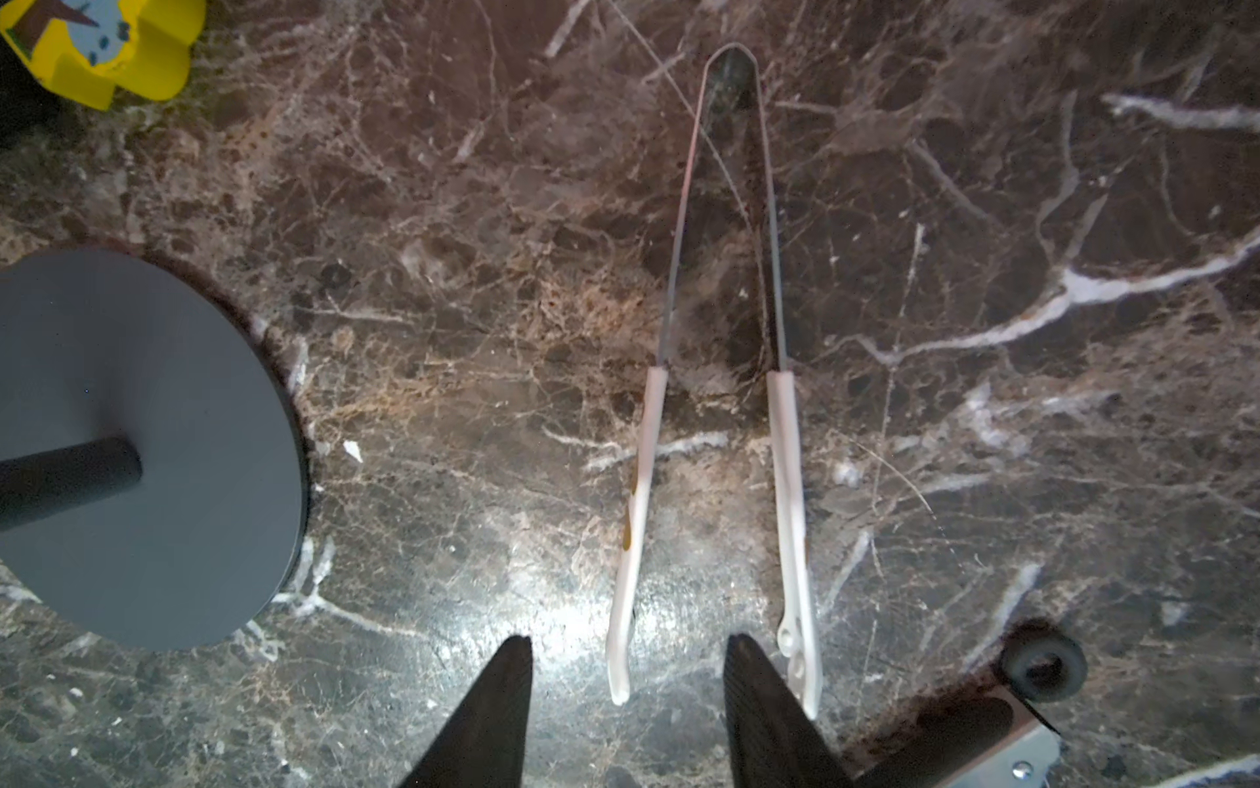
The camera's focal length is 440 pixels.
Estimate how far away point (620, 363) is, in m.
0.144
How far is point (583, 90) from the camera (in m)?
0.132
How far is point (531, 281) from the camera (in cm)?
14.2
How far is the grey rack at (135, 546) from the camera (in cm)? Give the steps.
Real span: about 14.0 cm
Edge pixels: (154, 264), (154, 650)
Span in pixels = 650 - 264 = 386 px
Distance from the camera = focal length * real span / span in pixels = 440 * 14.0 / 386 = 16.0 cm
